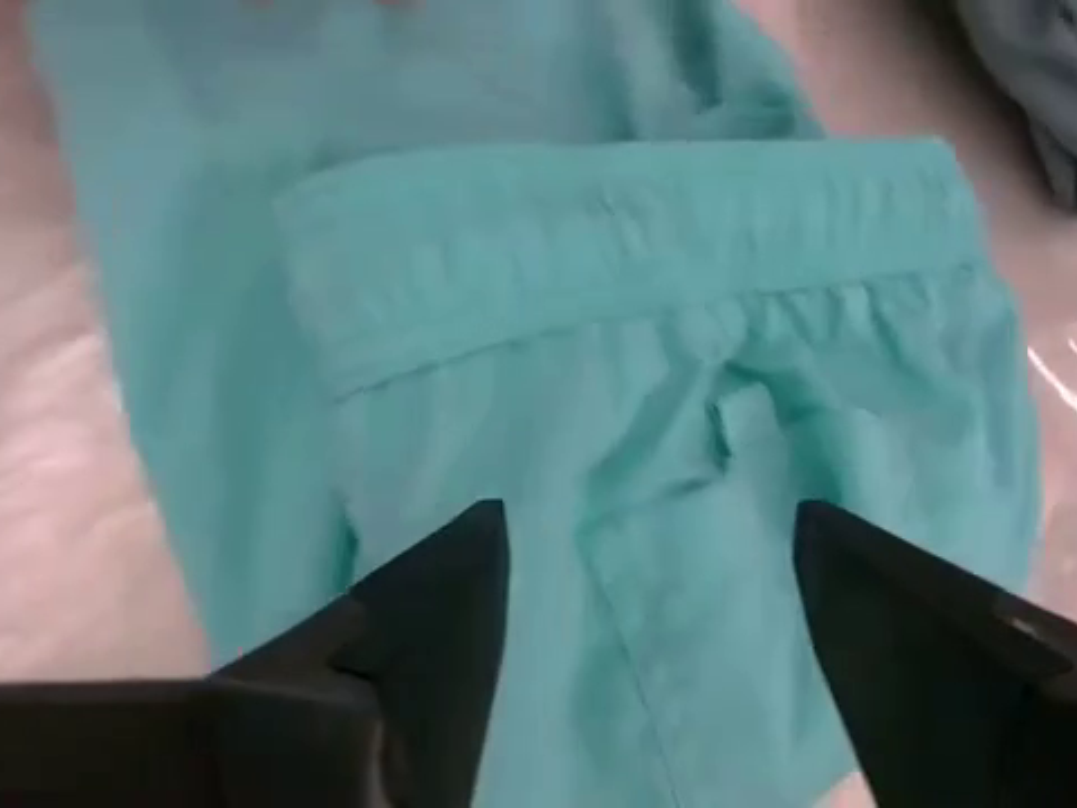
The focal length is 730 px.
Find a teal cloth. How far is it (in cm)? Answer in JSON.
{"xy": [651, 337], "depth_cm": 19.5}
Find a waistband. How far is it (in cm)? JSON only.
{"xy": [467, 248], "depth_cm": 17.6}
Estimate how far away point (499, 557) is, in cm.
9.6
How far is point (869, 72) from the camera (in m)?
0.326
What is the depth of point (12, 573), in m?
0.184
